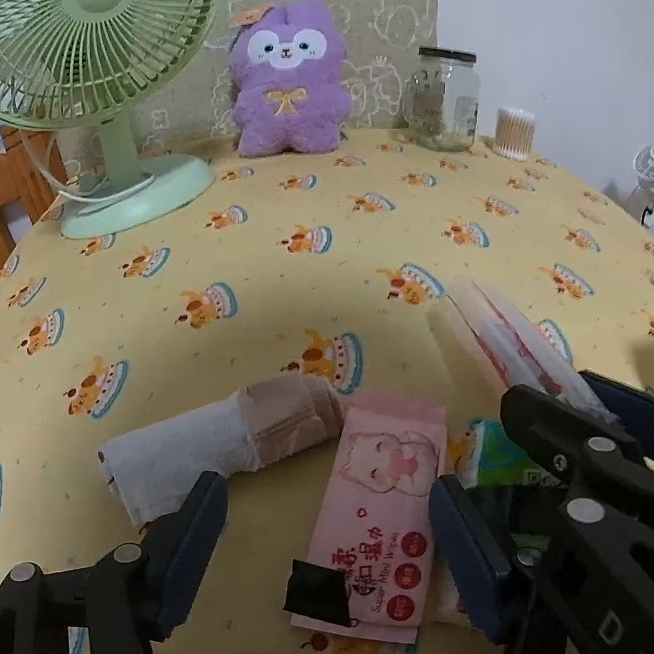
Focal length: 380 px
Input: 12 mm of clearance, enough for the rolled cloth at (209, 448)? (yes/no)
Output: no
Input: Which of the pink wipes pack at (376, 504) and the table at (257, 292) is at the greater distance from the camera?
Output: The table is further.
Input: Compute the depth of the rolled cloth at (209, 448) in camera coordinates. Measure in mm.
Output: 130 mm or so.
